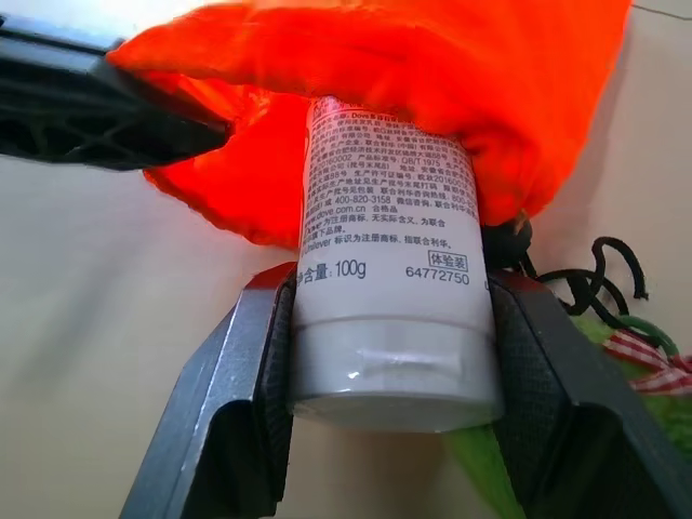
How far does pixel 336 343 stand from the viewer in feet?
0.227

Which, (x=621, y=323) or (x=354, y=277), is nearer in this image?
(x=354, y=277)

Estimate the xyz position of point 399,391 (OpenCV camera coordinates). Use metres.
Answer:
(0.009, 0.020, 0.064)

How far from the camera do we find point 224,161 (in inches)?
5.10

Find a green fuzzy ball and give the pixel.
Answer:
[481, 463]

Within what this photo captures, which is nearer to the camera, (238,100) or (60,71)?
(60,71)

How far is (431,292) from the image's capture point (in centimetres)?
7.2

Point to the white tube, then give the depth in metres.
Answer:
(389, 249), 0.076 metres

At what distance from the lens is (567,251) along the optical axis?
0.129 metres

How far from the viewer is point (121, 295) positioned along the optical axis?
5.51 inches

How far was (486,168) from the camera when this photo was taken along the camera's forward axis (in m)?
0.093

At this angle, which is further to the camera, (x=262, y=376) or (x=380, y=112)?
(x=380, y=112)

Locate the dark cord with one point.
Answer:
(599, 271)

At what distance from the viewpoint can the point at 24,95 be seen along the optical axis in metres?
0.098

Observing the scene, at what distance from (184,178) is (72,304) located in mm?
59

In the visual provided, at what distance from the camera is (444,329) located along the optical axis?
0.070 meters

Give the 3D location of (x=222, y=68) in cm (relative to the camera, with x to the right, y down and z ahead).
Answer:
(-2.4, -3.8, 8.5)

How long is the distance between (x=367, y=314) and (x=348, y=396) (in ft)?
0.044

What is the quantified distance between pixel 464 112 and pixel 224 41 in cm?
4.9
